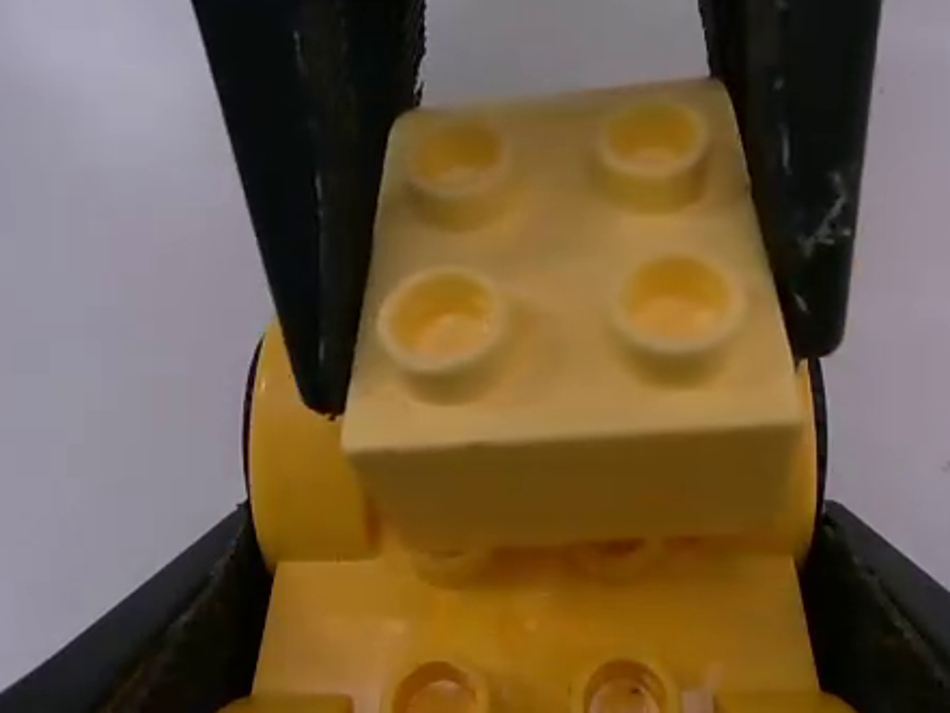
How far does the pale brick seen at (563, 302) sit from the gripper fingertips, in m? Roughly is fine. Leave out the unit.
0.04
